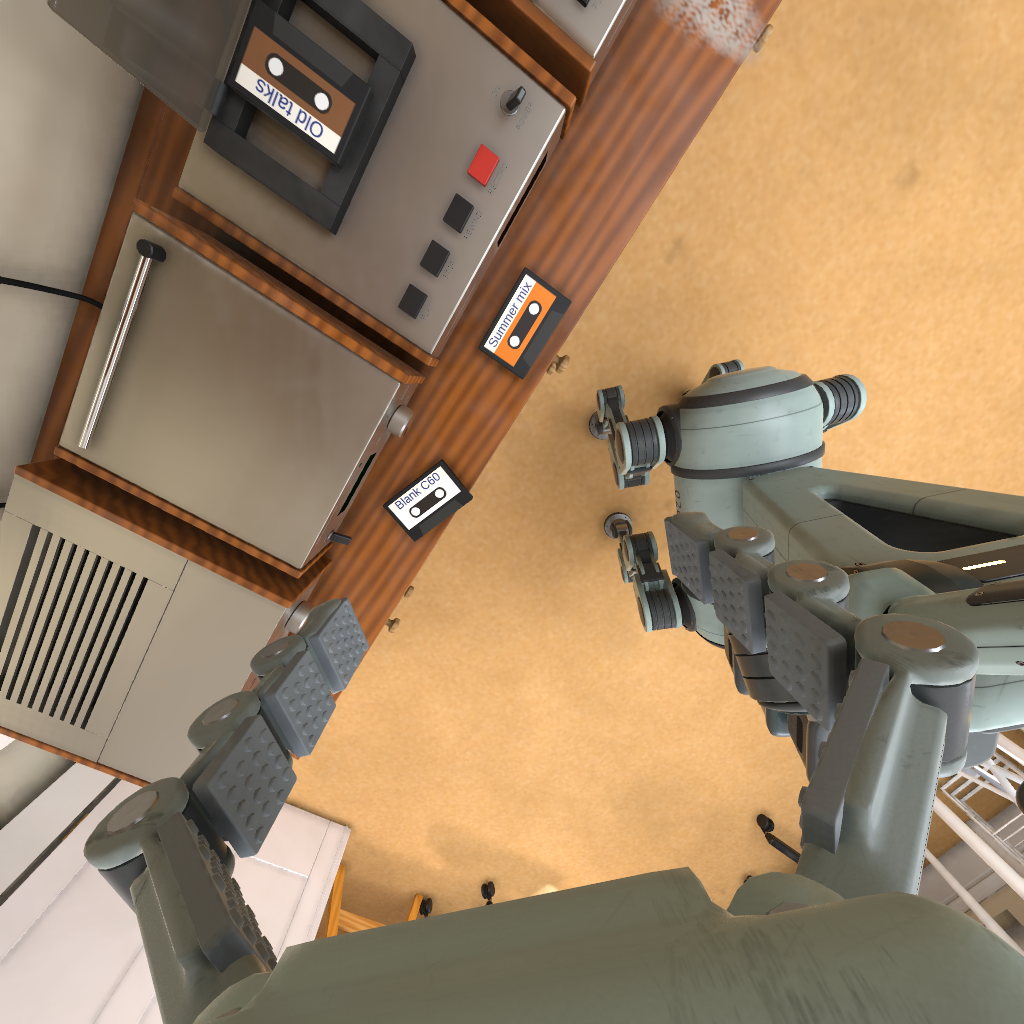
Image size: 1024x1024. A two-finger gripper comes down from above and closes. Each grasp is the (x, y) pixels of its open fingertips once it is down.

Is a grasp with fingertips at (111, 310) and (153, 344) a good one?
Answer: Yes

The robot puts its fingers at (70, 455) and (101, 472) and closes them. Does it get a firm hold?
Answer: No

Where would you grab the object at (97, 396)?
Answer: [[105, 343], [139, 362]]

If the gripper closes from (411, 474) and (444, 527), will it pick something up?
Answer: Yes

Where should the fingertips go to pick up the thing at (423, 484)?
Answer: [[405, 475], [449, 526]]

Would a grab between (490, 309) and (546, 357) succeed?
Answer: Yes

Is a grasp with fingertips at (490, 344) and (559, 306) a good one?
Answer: No

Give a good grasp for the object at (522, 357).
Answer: [[491, 302], [555, 348]]

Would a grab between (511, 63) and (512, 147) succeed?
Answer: Yes

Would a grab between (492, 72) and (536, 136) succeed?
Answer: Yes

